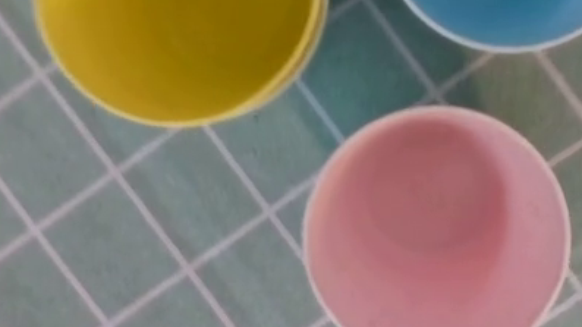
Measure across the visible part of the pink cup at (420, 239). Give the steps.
True size ≈ 7.9 cm
Opposite edges: (304, 239), (571, 239)
Size in the image = 571 - 304 = 267 px
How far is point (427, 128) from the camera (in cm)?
31.0
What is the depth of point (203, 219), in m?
0.33
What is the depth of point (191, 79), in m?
0.29
